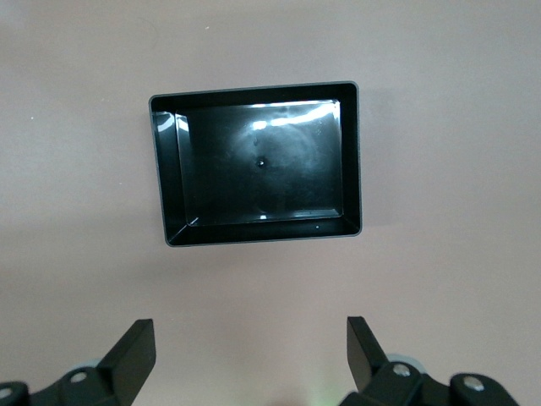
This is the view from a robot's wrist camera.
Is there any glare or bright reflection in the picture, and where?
Yes, inside the tray.
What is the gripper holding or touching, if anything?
The gripper isn't holding or touching anything.
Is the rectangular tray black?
Yes, it is black.
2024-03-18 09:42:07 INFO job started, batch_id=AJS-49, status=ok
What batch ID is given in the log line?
The batch ID is AJS-49.
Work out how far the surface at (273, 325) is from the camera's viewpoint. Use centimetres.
65.7
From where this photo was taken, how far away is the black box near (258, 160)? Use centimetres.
61.0
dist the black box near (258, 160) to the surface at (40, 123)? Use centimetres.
41.0
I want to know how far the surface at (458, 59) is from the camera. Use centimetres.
57.0
